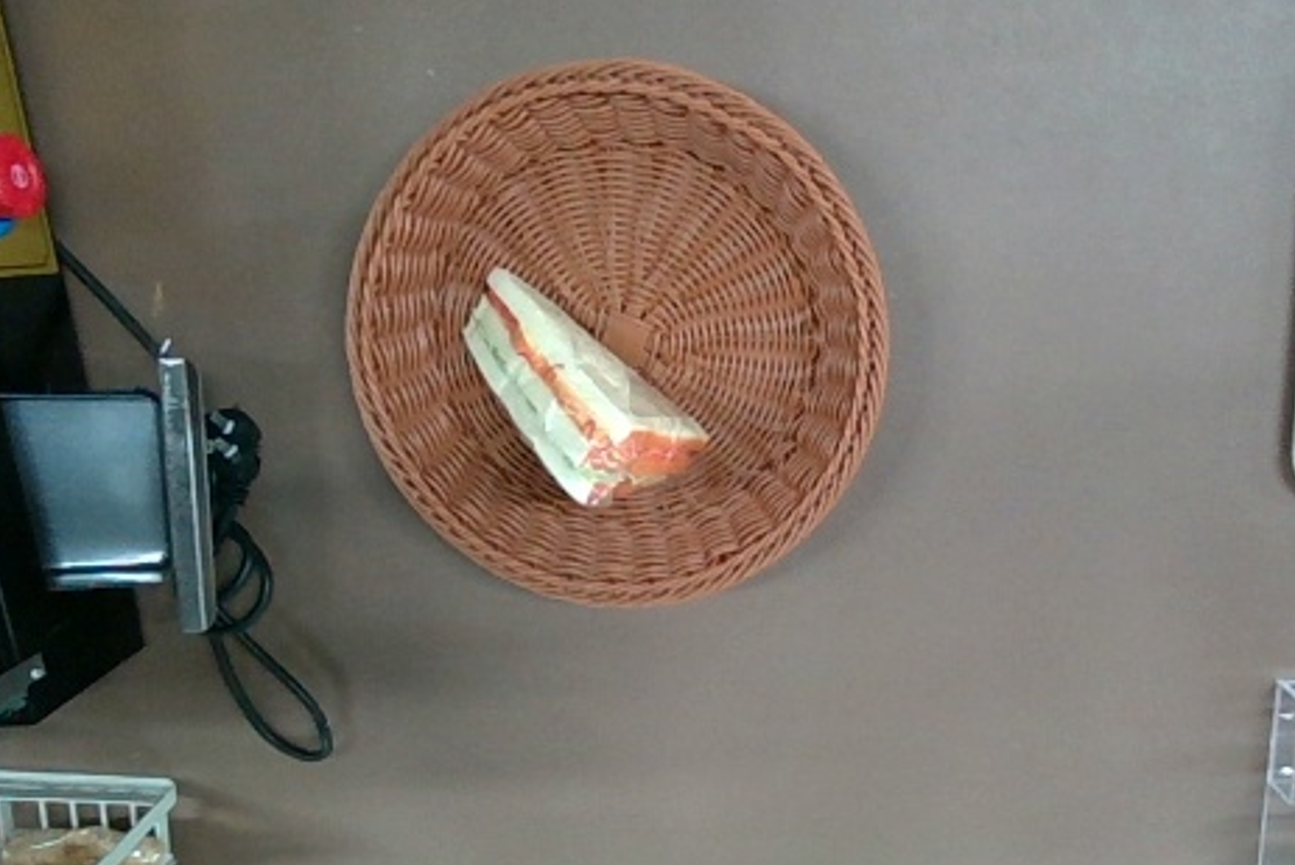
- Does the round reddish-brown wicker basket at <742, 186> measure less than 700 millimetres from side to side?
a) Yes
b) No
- a
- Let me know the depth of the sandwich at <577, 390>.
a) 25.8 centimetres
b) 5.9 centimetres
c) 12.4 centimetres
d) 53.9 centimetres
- d
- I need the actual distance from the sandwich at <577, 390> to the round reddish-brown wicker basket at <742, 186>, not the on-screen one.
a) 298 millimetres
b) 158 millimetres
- b
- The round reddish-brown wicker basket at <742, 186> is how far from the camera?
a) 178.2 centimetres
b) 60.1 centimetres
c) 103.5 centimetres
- b
